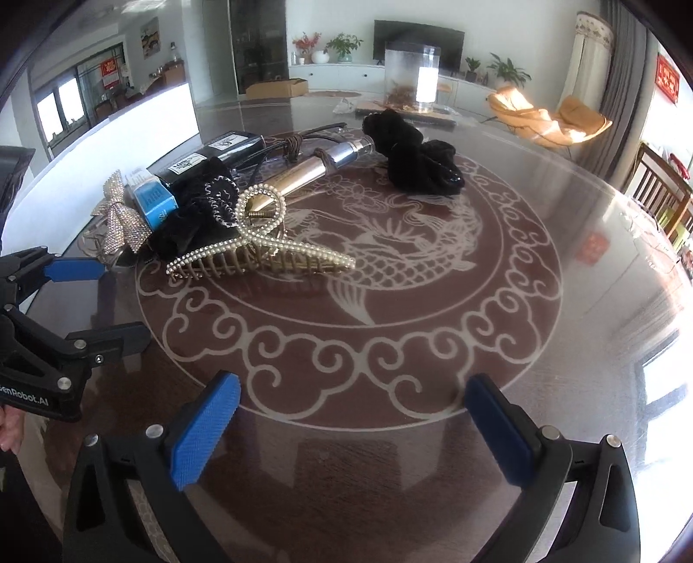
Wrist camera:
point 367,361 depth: 12.2 cm
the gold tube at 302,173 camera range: 19.6 cm
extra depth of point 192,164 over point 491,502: 10.0 cm
